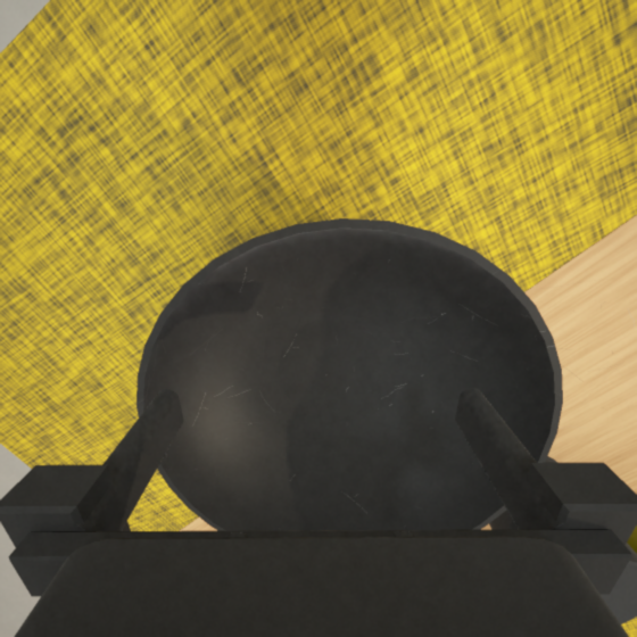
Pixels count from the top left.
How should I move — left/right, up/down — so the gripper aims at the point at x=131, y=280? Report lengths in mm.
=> Left by 101 mm, then up by 31 mm.
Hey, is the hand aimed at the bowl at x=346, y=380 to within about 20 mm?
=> No.
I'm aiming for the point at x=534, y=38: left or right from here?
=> Right.
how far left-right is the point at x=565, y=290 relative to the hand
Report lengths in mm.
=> Right by 128 mm.
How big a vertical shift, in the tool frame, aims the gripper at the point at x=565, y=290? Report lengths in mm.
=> Up by 28 mm.
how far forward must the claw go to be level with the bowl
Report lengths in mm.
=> ~58 mm.
